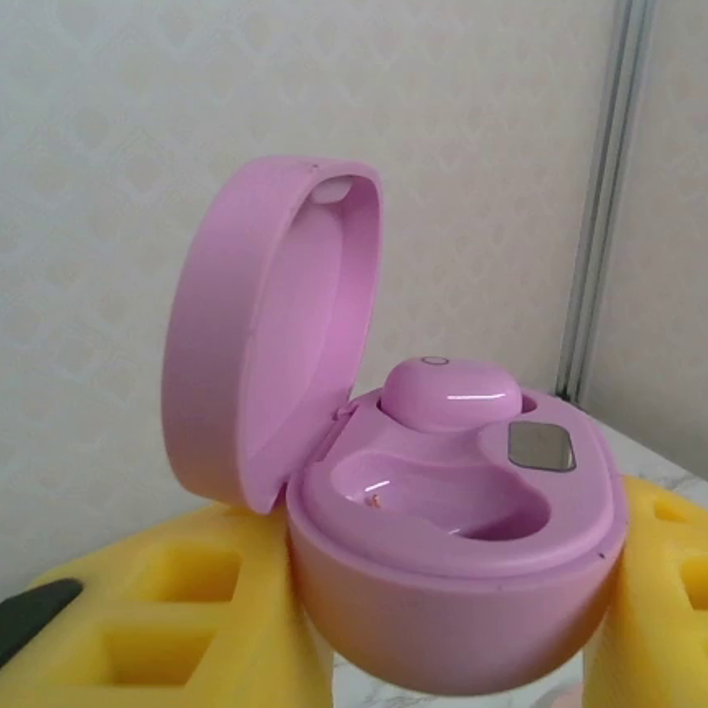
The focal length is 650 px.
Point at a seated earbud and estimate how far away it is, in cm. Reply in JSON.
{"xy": [431, 395], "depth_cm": 9.1}
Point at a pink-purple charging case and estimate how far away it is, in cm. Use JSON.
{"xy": [452, 564], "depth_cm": 6.0}
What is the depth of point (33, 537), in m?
0.550
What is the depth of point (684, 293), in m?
0.864
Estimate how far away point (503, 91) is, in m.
0.721
